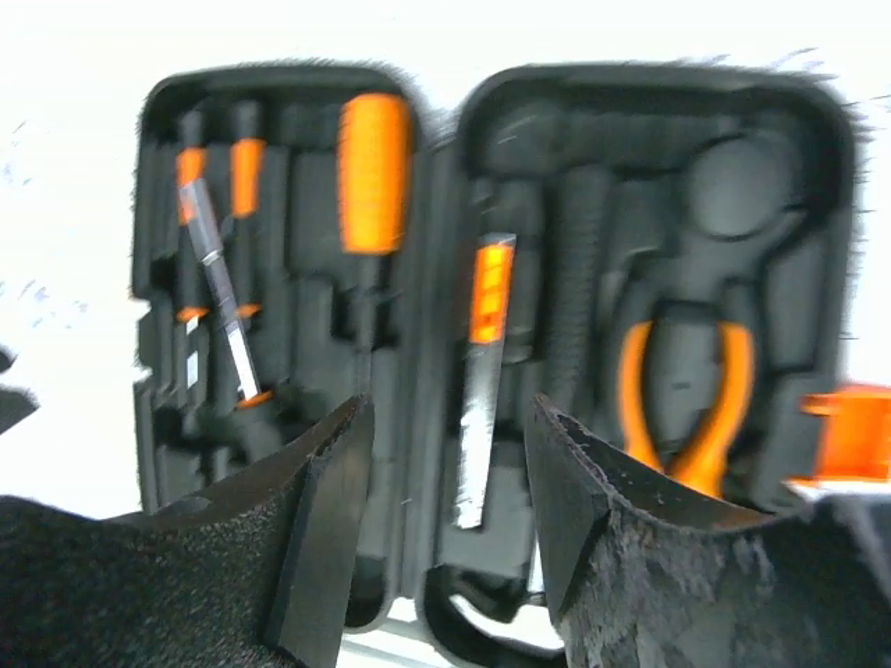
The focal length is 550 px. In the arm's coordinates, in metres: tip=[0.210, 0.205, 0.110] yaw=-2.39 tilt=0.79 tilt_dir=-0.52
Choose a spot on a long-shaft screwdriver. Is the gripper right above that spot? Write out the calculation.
Long-shaft screwdriver: at (248, 146)
Where the gripper would land: (504, 361)
Error right in the picture ~ -0.113 m
Error up in the picture ~ 0.092 m
Picture right, in the arm's axes = (cos(yaw), sin(yaw)) = (cos(-2.39), sin(-2.39)) = (-0.731, -0.683)
Picture up, in the arm's axes = (-sin(yaw), cos(yaw)) = (0.683, -0.731)
Move = error right * picture right + error up * picture up = -0.113 * (-0.731, -0.683) + 0.092 * (0.683, -0.731) = (0.145, 0.010) m
Goal = tip + move = (0.210, 0.205) + (0.145, 0.010) = (0.355, 0.215) m
Distance to move = sqrt(0.145**2 + 0.010**2) = 0.145 m
Lined up (within 0.02 m)? 0.145 >= 0.02, so no
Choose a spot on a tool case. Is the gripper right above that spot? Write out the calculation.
Tool case: at (688, 188)
Where the gripper would land: (504, 361)
Error right in the picture ~ 0.068 m
Error up in the picture ~ 0.067 m
Picture right, in the arm's axes = (cos(yaw), sin(yaw)) = (cos(-2.39), sin(-2.39)) = (-0.731, -0.683)
Picture up, in the arm's axes = (-sin(yaw), cos(yaw)) = (0.683, -0.731)
Move = error right * picture right + error up * picture up = 0.068 * (-0.731, -0.683) + 0.067 * (0.683, -0.731) = (-0.004, -0.095) m
Goal = tip + move = (0.210, 0.205) + (-0.004, -0.095) = (0.206, 0.110) m
Distance to move = sqrt((-0.004)**2 + (-0.095)**2) = 0.095 m
Lined up (within 0.02 m)? 0.095 >= 0.02, so no
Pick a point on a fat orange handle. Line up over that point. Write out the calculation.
Fat orange handle: at (372, 146)
Where the gripper would land: (504, 361)
Error right in the picture ~ -0.052 m
Error up in the picture ~ 0.087 m
Picture right, in the arm's axes = (cos(yaw), sin(yaw)) = (cos(-2.39), sin(-2.39)) = (-0.731, -0.683)
Picture up, in the arm's axes = (-sin(yaw), cos(yaw)) = (0.683, -0.731)
Move = error right * picture right + error up * picture up = -0.052 * (-0.731, -0.683) + 0.087 * (0.683, -0.731) = (0.097, -0.028) m
Goal = tip + move = (0.210, 0.205) + (0.097, -0.028) = (0.307, 0.177) m
Distance to move = sqrt(0.097**2 + (-0.028)**2) = 0.101 m
Already lined up (within 0.02 m)? 0.101 >= 0.02, so no
